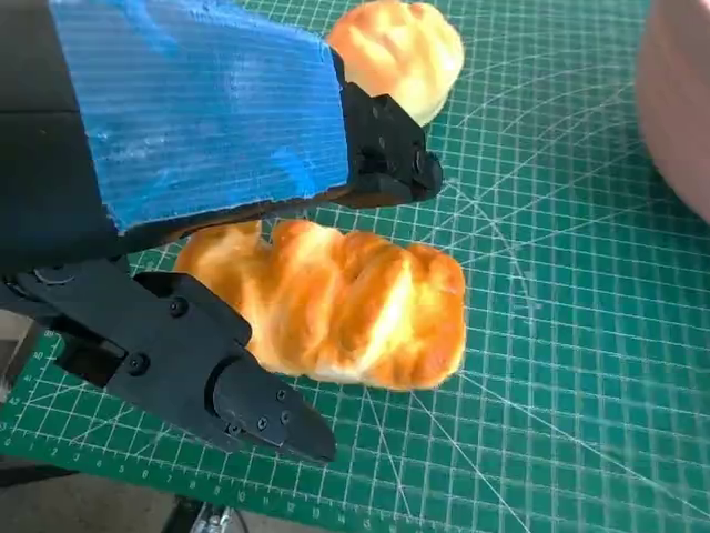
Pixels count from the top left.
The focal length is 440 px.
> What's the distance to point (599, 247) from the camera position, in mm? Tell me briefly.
Close to 209 mm.
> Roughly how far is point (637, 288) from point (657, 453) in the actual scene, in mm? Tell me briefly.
Around 72 mm.
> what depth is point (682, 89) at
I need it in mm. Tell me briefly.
Depth: 157 mm.
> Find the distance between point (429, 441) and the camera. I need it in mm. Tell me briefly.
Looks like 170 mm.
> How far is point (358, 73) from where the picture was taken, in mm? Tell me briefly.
It's 205 mm away.
